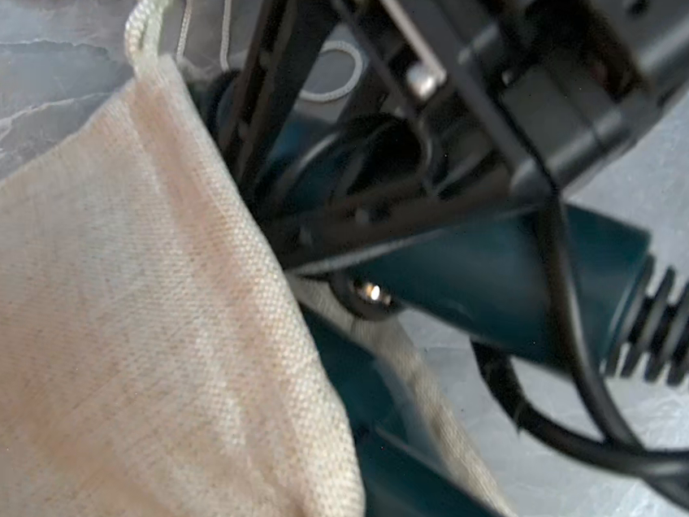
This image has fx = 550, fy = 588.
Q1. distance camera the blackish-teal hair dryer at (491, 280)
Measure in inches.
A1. 4.1 in, roughly.

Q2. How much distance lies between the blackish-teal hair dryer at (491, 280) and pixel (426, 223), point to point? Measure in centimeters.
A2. roughly 2.1 cm

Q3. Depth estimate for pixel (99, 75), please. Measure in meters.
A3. Around 0.286 m.

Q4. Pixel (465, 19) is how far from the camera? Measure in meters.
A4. Close to 0.083 m.

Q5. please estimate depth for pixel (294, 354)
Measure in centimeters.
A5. I'd say 9.4 cm.

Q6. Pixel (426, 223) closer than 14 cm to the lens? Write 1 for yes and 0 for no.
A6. 1

